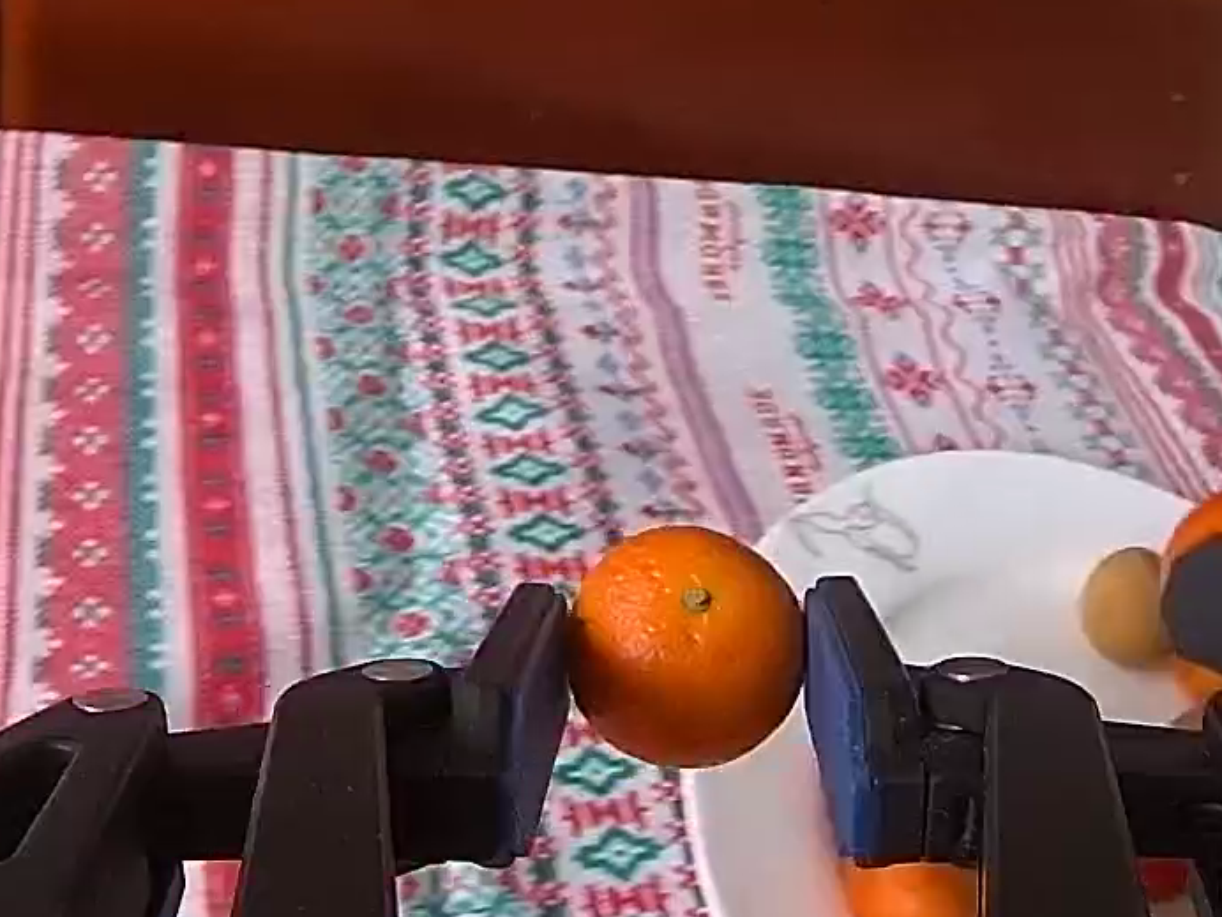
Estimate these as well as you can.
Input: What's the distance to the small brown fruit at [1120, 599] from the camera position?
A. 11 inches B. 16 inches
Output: A. 11 inches
